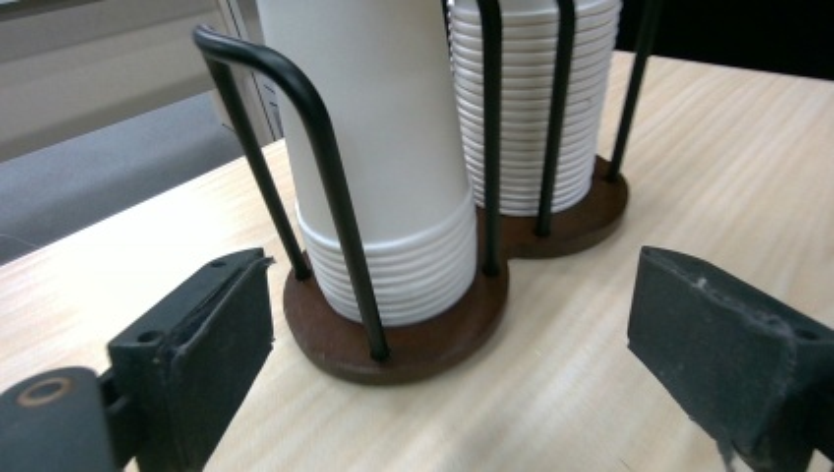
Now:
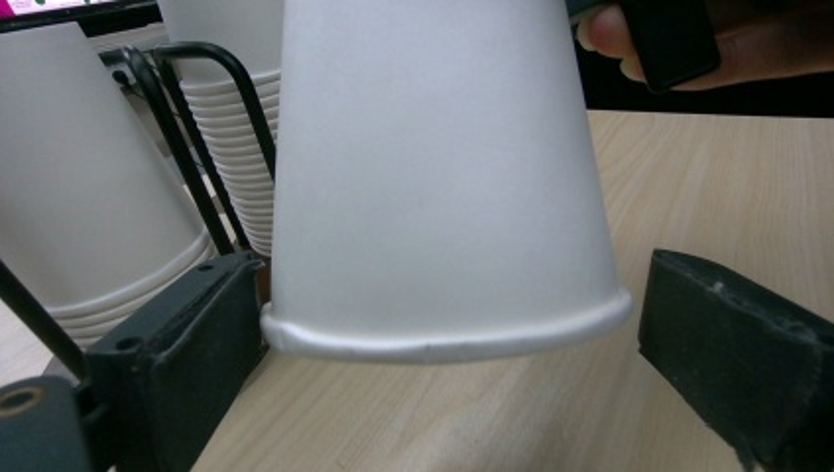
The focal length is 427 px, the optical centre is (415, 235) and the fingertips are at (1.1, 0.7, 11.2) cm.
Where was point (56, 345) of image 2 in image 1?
[357, 284]
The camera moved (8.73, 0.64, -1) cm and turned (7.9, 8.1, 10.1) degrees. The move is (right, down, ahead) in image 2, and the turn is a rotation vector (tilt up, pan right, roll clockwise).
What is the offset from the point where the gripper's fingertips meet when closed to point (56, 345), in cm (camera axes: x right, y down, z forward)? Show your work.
In image 1: (357, 284)
Lens distortion: small
Without the rotation = (357, 284) rotated by (-7.9, -8.1, -10.1) degrees = (307, 363)
Disparity in x = 307 - 56 = 251 px
Pixels from centre = 307 - 415 = -108 px
Depth = (focal length * move right - pixels from centre * move ahead) / disparity = (427 * 8.73 - (-108) * (-1)) / 251 = (3727.71 - 108) / 251 = 3619.71 / 251 = 14.4 cm
Right of the camera = (x - centre x) * depth / focal length = (56 - 415) * 14.4 / 427 = -12.1 cm
Down from the camera = (y - centre y) * depth / focal length = (345 - 235) * 14.4 / 427 = 3.7 cm
From the fingertips = (right, down, depth) - fingertips = (-12.1, 3.7, 14.4) - (1.1, 0.7, 11.2) = (-13.2, 3.0, 3.2) cm
Between the fingers? no
